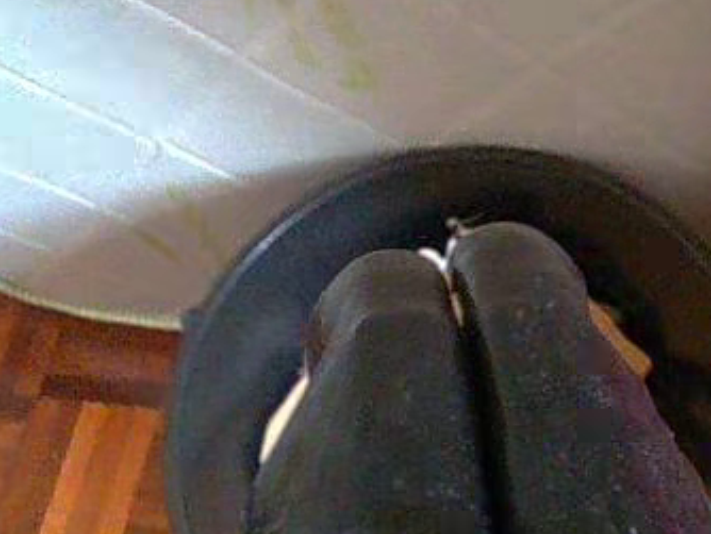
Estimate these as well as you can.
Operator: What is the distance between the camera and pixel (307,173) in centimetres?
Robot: About 52.5 cm from the camera.
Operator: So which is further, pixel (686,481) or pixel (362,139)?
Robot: Pixel (362,139) is further away.
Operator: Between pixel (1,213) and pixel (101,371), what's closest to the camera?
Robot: Going with pixel (1,213).
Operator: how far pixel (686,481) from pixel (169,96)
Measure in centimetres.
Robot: roughly 44.6 cm
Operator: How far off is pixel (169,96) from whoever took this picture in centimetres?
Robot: That's 47.6 cm.
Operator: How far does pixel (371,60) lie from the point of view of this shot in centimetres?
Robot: Around 41.7 cm.
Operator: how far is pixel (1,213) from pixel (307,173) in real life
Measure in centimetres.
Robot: They're about 26.8 cm apart.
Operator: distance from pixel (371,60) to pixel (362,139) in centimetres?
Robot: Roughly 7.0 cm in a straight line.
